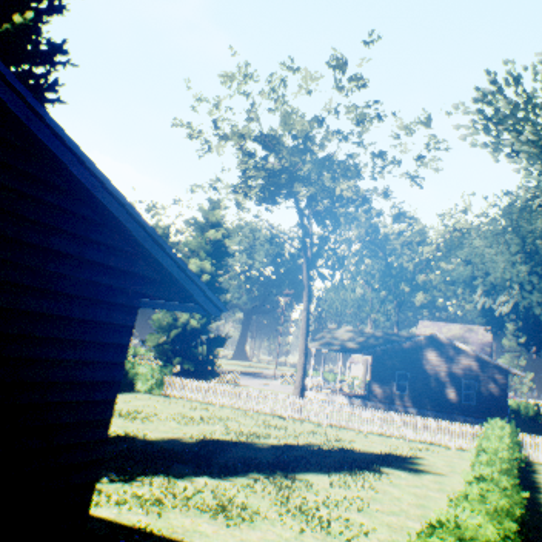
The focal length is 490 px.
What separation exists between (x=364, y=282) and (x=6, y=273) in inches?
2502

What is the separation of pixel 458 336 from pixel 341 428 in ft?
170

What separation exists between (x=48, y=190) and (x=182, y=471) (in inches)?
532

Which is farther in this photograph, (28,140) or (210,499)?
(210,499)

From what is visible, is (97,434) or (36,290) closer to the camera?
(36,290)

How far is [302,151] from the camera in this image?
3087 cm

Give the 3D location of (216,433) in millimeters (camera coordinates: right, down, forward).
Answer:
(-2304, 7198, 24809)

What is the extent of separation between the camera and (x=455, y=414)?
36.7 m

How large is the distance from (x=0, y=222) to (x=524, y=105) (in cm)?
1842

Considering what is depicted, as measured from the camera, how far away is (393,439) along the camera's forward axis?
29.1 metres

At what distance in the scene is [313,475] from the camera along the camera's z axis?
18719 mm

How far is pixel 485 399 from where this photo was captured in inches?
1419

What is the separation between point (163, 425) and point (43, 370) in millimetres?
20232

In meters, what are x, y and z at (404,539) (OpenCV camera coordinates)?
(3.37, 6.43, 13.03)

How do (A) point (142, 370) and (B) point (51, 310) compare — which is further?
(A) point (142, 370)

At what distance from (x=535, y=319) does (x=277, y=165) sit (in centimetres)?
2638

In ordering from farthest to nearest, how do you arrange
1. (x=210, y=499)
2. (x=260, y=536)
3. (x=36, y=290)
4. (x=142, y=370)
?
(x=142, y=370)
(x=210, y=499)
(x=260, y=536)
(x=36, y=290)

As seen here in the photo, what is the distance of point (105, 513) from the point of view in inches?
508

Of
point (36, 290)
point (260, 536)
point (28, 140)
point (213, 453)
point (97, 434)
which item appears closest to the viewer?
point (28, 140)

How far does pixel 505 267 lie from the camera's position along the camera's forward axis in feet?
133

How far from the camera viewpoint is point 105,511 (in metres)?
13.0

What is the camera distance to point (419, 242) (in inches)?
2323

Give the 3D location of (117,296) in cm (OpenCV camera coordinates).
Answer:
(-196, 26, 691)
